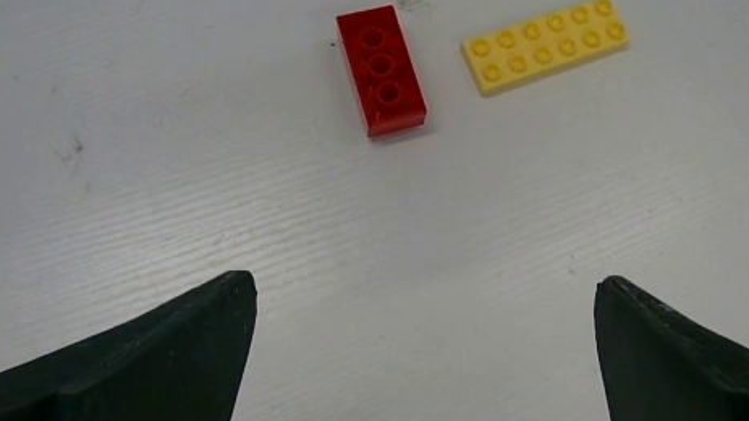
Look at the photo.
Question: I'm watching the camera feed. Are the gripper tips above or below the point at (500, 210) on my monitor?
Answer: below

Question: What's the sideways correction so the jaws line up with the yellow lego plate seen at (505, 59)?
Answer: right: 39 millimeters

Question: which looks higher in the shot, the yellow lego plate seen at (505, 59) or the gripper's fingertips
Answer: the yellow lego plate seen at (505, 59)

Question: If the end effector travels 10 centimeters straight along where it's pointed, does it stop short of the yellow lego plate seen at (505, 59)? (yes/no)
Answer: yes

